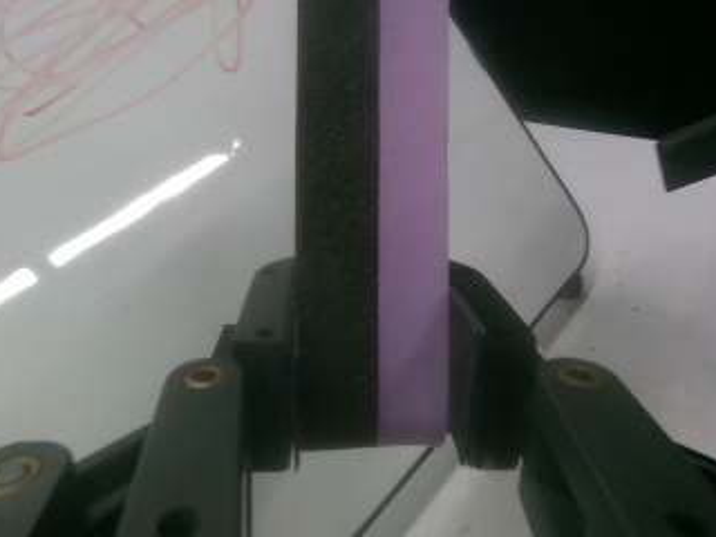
the spot at [502, 139] depth estimate: 30.3 cm
depth reading for the spot at [540, 175]: 31.2 cm
the spot at [500, 441]–the spot at [502, 139] distance: 25.6 cm
distance from camera to the spot at [318, 385]: 8.3 cm
lens-to-spot at [350, 267] distance: 8.3 cm
camera depth of the spot at [247, 41]: 22.9 cm
